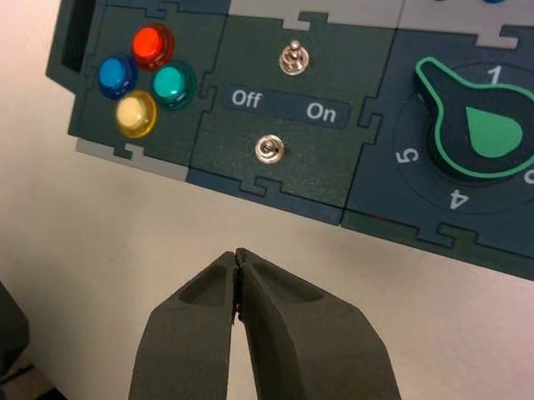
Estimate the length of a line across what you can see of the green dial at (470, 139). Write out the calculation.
True size ≈ 4.2 cm
Endpoints: (458, 176), (489, 84)
Apparent size = √((489 - 458)² + (176 - 84)²) = 97 px
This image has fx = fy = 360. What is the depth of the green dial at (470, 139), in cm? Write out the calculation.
Depth = focal length · true size / apparent size = 360 · 4.2 / 97 = 15.6 cm
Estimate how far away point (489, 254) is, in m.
0.170
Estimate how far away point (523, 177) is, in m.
0.166
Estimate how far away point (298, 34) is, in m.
0.207
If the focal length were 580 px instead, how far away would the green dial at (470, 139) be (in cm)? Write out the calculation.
Depth = focal length · true size / apparent size = 580 · 4.2 / 97 = 25.1 cm
